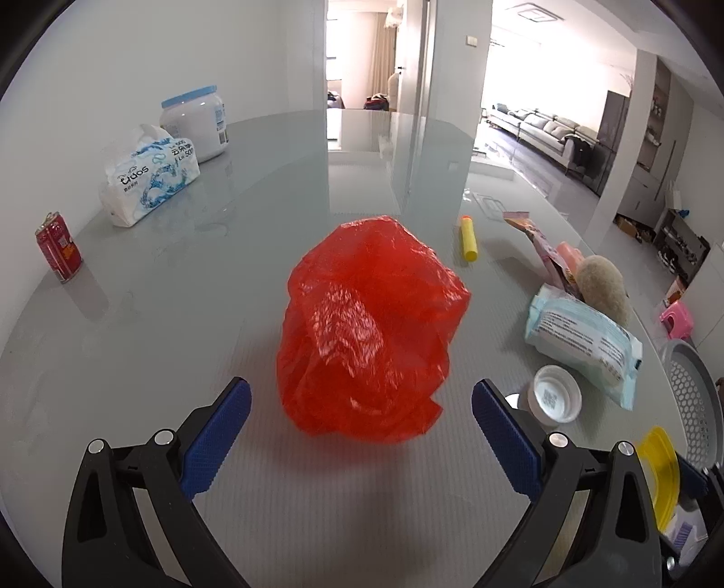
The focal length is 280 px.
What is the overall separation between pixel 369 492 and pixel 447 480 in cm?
4.2

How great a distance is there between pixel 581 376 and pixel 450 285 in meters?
0.160

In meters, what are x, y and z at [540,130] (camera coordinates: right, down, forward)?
(3.138, -3.029, 3.440)

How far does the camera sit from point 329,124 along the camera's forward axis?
0.637m

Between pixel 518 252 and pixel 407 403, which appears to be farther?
pixel 518 252

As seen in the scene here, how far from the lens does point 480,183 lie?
382 millimetres

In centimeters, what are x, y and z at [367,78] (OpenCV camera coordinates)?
(10.2, -448.8, 422.1)

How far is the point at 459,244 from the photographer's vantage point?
0.851 feet

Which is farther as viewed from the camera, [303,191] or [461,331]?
[303,191]

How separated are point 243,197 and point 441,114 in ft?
6.883

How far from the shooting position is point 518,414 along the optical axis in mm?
80

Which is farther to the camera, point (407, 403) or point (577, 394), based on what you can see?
point (577, 394)

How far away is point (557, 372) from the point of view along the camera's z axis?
5.93 inches

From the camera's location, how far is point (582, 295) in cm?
16.9

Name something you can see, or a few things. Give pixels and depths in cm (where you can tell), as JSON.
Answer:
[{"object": "white jar", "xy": [195, 122], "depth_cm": 37.5}, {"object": "tissue pack", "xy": [150, 181], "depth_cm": 28.5}, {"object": "lid", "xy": [656, 471]}, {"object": "crumpled red plastic bag", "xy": [371, 326], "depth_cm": 10.2}, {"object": "red can", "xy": [59, 247]}]

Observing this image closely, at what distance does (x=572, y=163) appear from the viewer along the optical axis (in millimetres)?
2949

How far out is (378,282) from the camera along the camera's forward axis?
0.104 m
